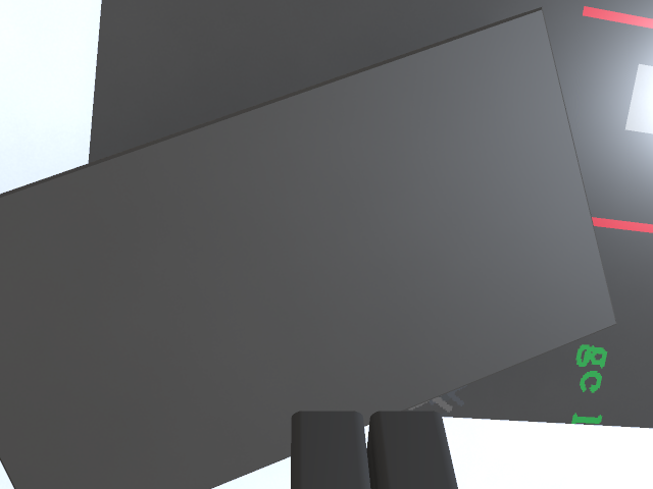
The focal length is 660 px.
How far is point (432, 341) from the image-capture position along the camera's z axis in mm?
211

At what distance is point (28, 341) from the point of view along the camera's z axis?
0.603 feet

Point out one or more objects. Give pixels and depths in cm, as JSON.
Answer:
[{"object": "box", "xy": [271, 269], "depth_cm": 19.5}]

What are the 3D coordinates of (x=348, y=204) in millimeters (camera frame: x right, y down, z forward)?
(7, -12, 197)

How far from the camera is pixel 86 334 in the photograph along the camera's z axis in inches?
7.36

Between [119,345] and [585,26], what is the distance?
0.622 ft

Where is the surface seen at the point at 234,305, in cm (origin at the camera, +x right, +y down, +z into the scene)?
(-2.8, 1.8, 19.5)

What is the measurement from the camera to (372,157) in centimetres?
19.6

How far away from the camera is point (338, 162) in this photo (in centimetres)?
19.4

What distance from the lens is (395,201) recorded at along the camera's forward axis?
20.0 cm

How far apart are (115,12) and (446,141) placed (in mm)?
109

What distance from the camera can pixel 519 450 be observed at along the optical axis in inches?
10.32

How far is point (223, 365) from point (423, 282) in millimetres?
67

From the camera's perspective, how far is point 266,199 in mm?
191
